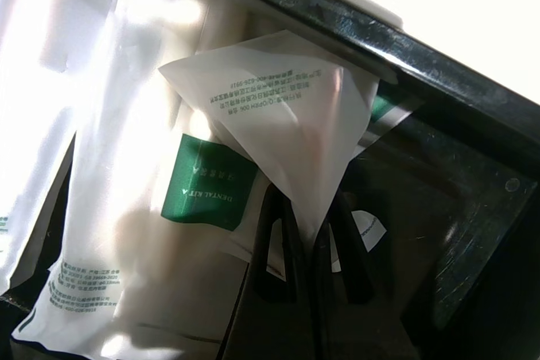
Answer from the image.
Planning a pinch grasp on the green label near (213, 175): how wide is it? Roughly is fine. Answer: Best guess: 0.03 m.
